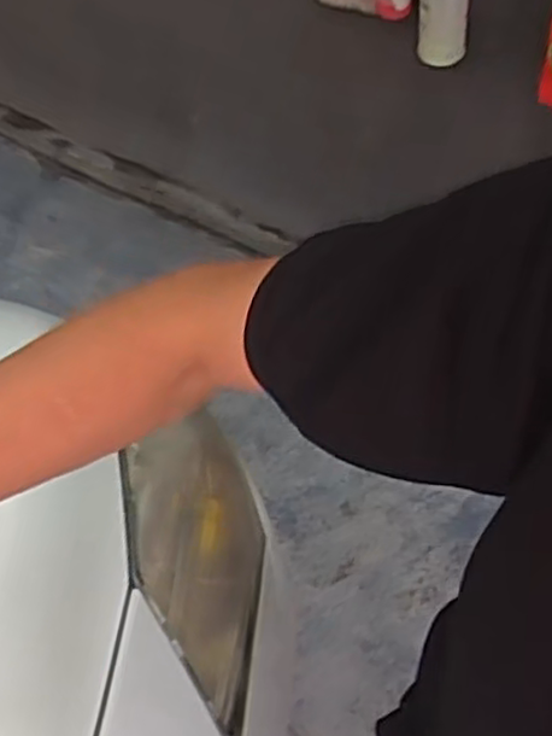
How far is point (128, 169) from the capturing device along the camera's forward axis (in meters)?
2.446

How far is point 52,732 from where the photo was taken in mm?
601

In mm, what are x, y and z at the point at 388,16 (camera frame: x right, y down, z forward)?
(210, -651, 1588)

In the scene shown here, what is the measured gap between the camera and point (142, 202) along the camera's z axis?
95.70 inches

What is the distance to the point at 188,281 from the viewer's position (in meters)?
0.458

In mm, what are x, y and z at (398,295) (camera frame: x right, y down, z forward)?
(49, -29, 336)

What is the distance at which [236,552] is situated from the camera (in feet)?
2.882

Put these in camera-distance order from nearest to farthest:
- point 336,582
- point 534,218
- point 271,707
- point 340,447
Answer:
point 534,218 < point 340,447 < point 271,707 < point 336,582

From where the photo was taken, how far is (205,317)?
435 mm

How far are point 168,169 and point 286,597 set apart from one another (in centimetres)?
130.9

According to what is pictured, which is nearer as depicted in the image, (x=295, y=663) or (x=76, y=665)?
(x=76, y=665)

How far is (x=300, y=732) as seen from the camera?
147.0 cm

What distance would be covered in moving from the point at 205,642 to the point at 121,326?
40.5 cm

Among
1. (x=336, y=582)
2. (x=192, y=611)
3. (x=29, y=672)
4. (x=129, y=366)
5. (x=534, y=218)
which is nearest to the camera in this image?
(x=534, y=218)

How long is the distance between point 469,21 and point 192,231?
97.5 centimetres

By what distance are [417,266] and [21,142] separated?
2432 millimetres

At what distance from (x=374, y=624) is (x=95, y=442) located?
4.201ft

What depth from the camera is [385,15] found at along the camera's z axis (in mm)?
1591

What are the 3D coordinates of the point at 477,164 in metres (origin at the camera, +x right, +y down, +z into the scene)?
(0.432, -0.433, 1.803)

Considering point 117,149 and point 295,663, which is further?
point 117,149

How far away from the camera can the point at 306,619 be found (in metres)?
1.617

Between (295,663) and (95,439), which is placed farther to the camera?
(295,663)

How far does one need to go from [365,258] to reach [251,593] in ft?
1.873
